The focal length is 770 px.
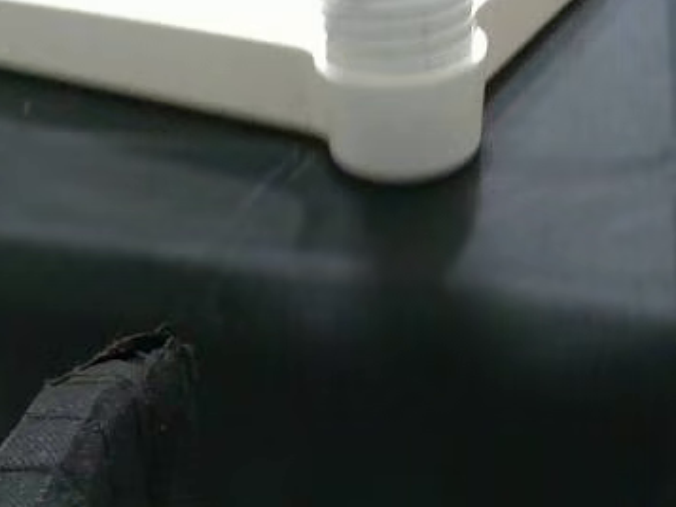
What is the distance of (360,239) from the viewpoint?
20.2 centimetres

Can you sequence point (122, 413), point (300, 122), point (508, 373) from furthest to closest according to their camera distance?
point (300, 122) > point (508, 373) > point (122, 413)

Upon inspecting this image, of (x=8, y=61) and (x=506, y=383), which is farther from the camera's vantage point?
(x=8, y=61)

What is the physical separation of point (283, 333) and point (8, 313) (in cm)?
8.5

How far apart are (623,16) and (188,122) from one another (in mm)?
175

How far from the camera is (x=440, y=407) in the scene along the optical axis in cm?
19.2

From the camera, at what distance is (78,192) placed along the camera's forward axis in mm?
238

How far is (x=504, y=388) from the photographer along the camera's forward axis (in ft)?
0.604

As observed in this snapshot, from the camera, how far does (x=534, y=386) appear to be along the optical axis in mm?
181

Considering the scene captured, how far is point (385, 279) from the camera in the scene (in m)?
0.191

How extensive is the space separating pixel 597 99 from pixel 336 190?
94 mm

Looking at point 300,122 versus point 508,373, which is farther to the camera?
point 300,122

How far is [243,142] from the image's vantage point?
0.254 meters

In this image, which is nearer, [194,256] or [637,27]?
[194,256]

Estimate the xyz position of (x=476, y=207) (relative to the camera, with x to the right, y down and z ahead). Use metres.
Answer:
(0.038, -0.012, 0.207)

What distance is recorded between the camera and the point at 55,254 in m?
0.217

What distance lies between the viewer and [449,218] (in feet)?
0.670

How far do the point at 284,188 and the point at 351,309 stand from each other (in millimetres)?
53

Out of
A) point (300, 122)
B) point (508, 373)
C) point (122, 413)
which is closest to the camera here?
point (122, 413)

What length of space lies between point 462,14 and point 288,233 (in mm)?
78

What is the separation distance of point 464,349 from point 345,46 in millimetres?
93

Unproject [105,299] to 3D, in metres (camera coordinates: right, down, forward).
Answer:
(-0.063, 0.013, 0.213)

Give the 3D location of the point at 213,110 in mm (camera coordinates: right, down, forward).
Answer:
(-43, -49, 271)
